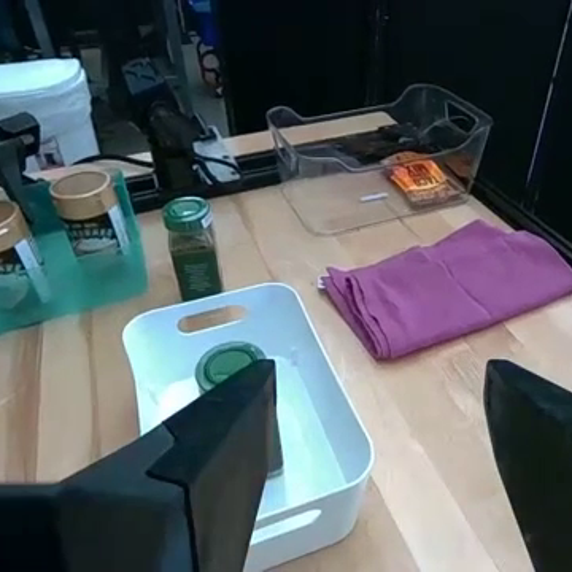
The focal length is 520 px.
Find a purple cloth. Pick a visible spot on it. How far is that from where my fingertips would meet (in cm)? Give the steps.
Where the fingertips would meet: pixel (379, 378), depth ≈ 10.9 cm
Purple cloth: pixel (456, 285), depth ≈ 52.6 cm
Forward = object depth - fingertip depth = 52.6 - 10.9 = 41.7 cm
Right of the fingertips ≈ 11.9 cm
Down from the fingertips ≈ -2.4 cm
Total distance = √(forward² + right² + down²) = √(41.7² + 11.9² + (-2.4)²) = 43.4 cm
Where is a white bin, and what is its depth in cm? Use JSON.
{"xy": [38, 86], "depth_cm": 178.1}
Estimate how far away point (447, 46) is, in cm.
136.1
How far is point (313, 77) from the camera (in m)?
1.441
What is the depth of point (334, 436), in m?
0.384
